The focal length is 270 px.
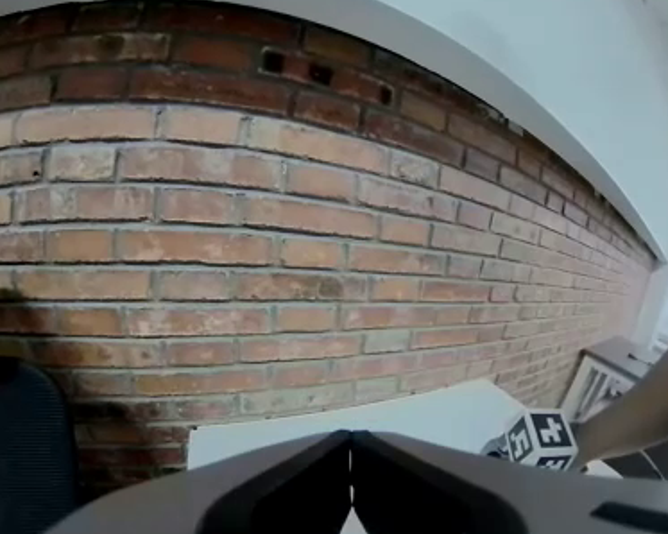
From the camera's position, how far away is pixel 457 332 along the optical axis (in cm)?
63.8

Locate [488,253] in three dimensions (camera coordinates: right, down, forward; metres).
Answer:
(0.380, -0.040, 0.618)

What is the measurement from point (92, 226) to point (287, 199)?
301 mm

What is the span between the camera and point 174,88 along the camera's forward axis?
0.331m

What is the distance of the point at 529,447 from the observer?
23.9cm

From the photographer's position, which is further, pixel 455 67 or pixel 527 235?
pixel 527 235

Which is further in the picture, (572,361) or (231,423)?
(572,361)

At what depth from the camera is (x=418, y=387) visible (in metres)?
0.629

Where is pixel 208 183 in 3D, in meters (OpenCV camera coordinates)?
(-0.184, -0.126, 0.379)

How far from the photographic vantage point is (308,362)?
498 mm

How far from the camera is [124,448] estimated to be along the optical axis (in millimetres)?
387

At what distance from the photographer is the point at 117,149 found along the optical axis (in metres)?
0.320

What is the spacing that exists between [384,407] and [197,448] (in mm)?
408

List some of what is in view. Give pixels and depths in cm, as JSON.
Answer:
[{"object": "brick wall", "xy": [301, 241], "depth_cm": 44.8}]

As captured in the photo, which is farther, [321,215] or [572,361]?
[572,361]

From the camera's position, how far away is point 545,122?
456 millimetres

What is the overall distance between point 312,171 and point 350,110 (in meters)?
0.124

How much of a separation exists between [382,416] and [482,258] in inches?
17.56
